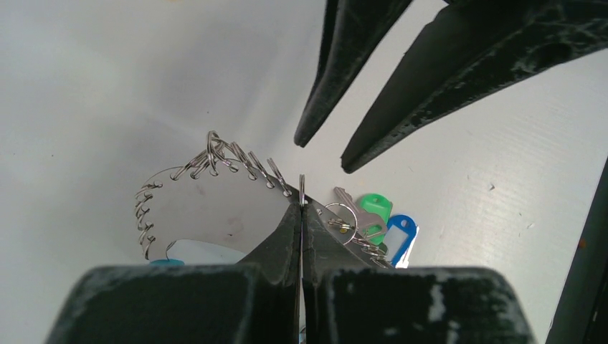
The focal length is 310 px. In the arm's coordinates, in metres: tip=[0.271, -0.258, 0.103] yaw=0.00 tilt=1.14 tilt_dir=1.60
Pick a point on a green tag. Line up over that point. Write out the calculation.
Green tag: at (374, 203)
Spot straight below the gripper: (312, 227)
Gap right in the image ≈ 0.047 m
Gap up in the image ≈ 0.016 m
Image right, in the arm's axes = (cos(yaw), sin(yaw)) = (cos(0.00), sin(0.00)) = (1.000, 0.000)
Image up, in the arm's axes = (-sin(yaw), cos(yaw)) = (0.000, 1.000)
Move = gap right × image right + gap up × image up = 0.047 × (1.000, 0.000) + 0.016 × (0.000, 1.000) = (0.047, 0.016) m
Target = tip + move = (0.271, -0.258) + (0.047, 0.016) = (0.318, -0.242) m
Length of the move = √(0.047² + 0.016²) = 0.050 m
Lined up to begin with (within 0.02 m)? 0.050 ≥ 0.02, so no
